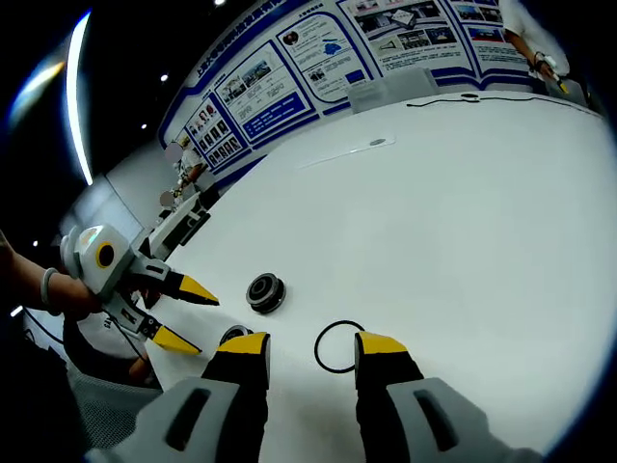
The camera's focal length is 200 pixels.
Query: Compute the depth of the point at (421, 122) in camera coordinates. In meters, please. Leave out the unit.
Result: 0.410
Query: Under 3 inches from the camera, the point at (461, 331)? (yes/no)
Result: No.
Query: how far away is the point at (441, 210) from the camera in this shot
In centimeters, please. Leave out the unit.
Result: 18.4
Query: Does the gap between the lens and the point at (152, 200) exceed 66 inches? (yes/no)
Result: Yes.
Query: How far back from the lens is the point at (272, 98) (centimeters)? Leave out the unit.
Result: 199.4
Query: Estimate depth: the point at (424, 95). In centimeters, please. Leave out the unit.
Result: 67.4
